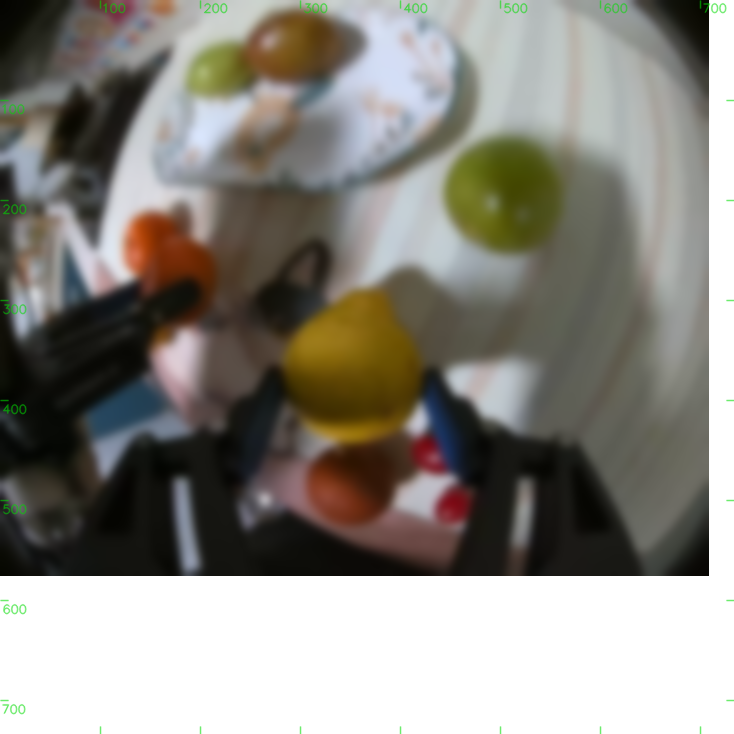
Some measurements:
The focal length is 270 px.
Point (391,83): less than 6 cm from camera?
no
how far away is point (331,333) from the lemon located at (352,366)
about 1.5 cm
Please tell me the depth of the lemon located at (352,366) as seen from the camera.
about 9.7 cm
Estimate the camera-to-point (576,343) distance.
about 11.6 cm
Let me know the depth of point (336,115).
about 14.5 cm
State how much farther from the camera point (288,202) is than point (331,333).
about 6.7 cm
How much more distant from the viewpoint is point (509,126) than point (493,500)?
about 7.3 cm
